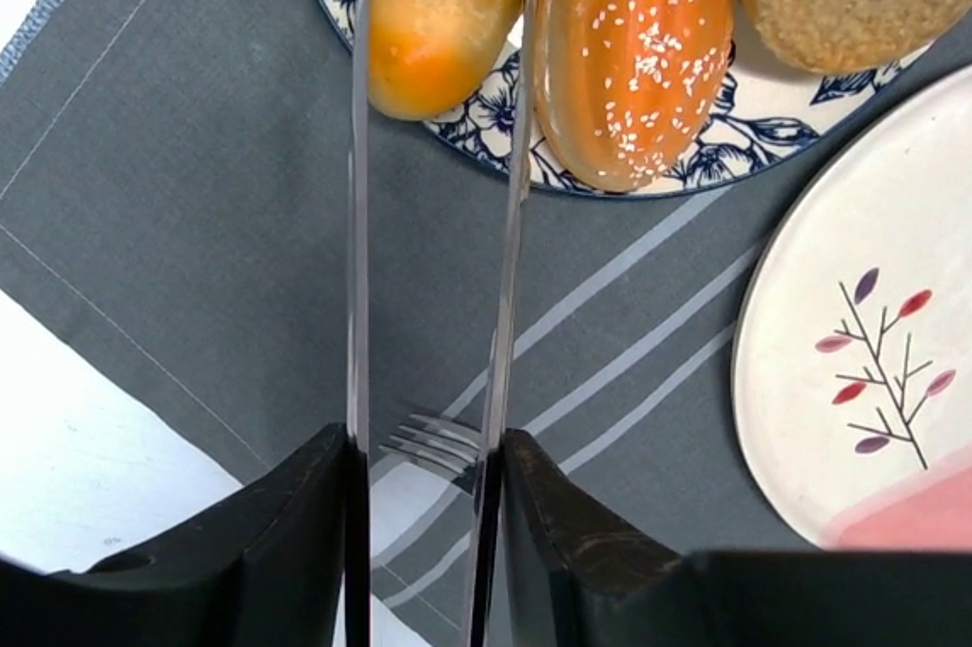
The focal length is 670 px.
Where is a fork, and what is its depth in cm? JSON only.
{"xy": [439, 445], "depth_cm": 26.9}
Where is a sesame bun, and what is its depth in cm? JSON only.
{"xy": [631, 28], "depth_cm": 17.0}
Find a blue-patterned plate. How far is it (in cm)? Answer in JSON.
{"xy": [775, 109], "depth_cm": 21.3}
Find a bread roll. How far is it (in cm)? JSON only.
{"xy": [835, 12], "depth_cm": 17.5}
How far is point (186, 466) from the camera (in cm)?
27.9
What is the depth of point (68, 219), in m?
0.239
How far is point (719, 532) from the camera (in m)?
0.285
